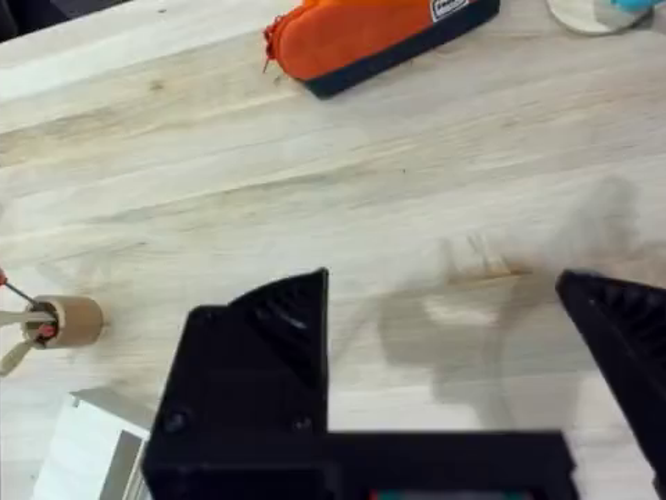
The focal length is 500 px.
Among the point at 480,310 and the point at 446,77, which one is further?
the point at 446,77

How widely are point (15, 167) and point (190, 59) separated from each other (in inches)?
10.77

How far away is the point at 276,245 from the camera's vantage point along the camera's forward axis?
1.770 ft

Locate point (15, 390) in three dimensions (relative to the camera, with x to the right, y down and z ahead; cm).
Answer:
(-38.2, 17.0, 60.4)

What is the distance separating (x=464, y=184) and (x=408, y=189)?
0.054m

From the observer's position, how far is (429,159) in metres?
0.509

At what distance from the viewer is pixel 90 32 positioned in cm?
65.1

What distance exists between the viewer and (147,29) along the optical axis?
2.056 ft

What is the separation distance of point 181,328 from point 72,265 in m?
0.168

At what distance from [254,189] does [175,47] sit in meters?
0.213

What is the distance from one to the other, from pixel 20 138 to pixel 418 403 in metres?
0.596

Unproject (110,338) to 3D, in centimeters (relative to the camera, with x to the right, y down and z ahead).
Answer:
(-25.6, 10.1, 57.8)

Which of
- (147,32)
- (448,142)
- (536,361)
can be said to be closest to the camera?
(536,361)

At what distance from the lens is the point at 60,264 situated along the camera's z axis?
0.611 metres

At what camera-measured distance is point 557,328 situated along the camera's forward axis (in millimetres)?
457

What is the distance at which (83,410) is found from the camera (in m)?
0.515

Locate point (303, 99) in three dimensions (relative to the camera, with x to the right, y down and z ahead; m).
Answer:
(-0.033, -0.165, 0.556)

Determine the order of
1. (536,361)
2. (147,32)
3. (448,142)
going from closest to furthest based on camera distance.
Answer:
(536,361)
(448,142)
(147,32)

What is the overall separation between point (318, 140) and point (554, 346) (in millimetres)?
309

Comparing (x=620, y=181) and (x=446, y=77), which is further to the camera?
(x=446, y=77)

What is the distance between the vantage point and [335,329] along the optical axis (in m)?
0.510

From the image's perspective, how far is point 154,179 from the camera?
0.592 meters

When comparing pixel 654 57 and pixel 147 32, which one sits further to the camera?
pixel 147 32
